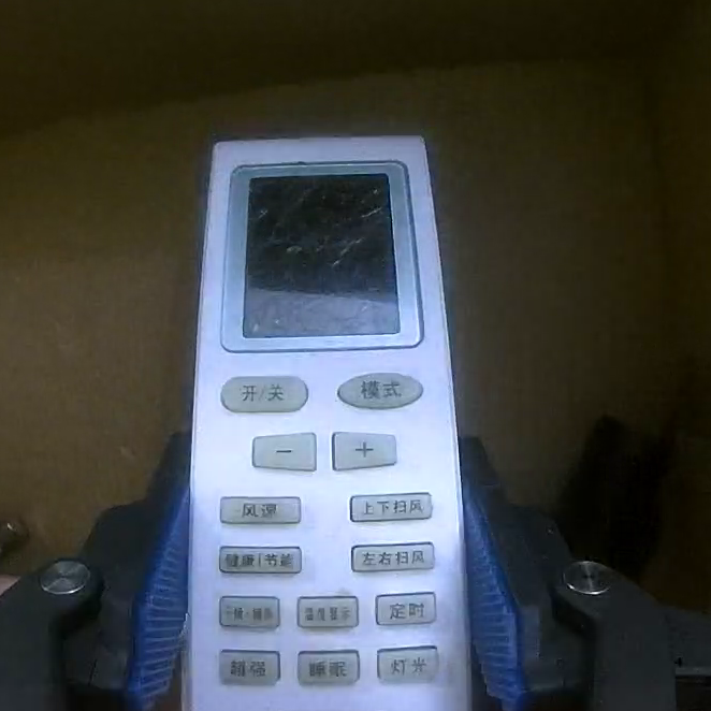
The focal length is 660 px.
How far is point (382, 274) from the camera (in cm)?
11.6
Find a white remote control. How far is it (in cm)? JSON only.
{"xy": [324, 644], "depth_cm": 8.8}
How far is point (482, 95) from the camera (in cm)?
16.4
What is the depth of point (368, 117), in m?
0.170
